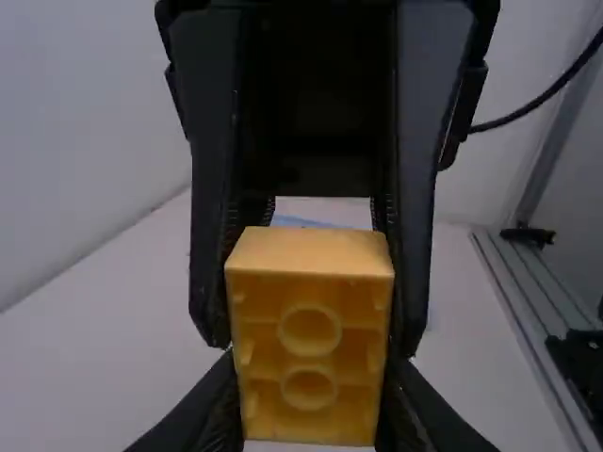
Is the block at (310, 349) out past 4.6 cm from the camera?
yes
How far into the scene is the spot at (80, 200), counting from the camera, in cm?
That's 56.1 cm.
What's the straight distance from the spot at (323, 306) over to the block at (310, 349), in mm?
About 9 mm.
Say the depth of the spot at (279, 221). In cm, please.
About 78.7 cm.
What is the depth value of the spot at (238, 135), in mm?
The depth is 85 mm.
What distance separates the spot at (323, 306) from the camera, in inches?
It's roughly 2.8 in from the lens.
